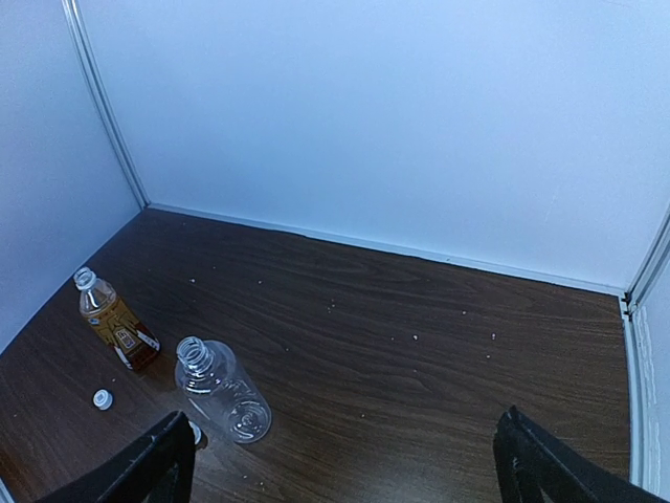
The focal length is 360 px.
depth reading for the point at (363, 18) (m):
0.41
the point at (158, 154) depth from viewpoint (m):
0.76
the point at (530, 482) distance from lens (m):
0.07
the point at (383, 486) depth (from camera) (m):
0.33
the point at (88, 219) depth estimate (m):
0.76
